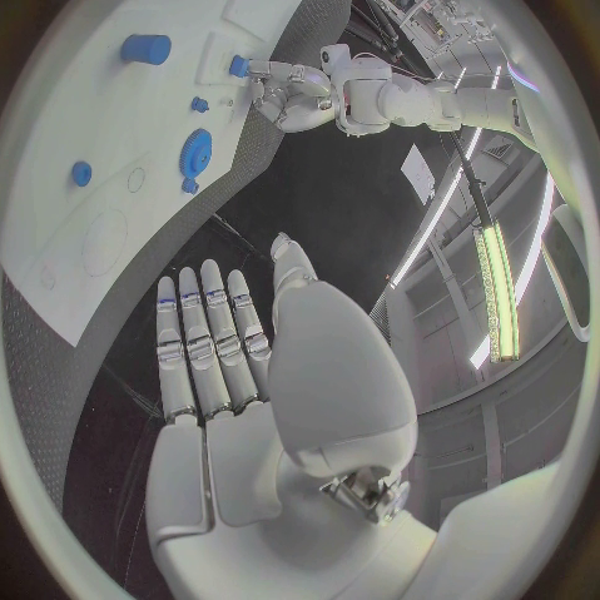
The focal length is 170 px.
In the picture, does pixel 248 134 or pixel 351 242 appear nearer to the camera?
pixel 248 134

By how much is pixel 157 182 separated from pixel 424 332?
121.85 inches

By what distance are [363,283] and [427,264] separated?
2337mm

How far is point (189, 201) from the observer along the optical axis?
22.7 centimetres

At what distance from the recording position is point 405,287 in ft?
9.166

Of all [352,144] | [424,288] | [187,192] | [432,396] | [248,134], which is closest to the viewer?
[187,192]

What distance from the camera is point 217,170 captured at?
26.1cm

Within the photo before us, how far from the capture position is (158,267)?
0.726 feet

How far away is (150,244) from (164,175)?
0.083 m

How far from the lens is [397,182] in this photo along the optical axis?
835 millimetres

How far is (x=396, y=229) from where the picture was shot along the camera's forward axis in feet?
3.146

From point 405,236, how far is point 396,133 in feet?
1.738

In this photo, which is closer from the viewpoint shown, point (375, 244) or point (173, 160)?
point (173, 160)

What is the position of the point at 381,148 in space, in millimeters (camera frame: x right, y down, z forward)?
(471, -688, 750)

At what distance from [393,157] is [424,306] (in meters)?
2.361

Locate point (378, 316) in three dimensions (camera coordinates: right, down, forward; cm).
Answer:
(89.8, 15.0, 180.2)

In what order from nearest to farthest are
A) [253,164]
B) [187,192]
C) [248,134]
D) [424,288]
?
1. [187,192]
2. [248,134]
3. [253,164]
4. [424,288]

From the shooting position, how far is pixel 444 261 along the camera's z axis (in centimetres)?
190.4

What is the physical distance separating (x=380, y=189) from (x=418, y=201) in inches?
12.31

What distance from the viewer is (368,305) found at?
1168 mm

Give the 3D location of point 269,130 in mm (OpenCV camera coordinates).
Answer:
(-83, -393, 389)

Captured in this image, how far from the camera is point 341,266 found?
1.035 m

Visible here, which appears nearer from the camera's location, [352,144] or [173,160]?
[173,160]
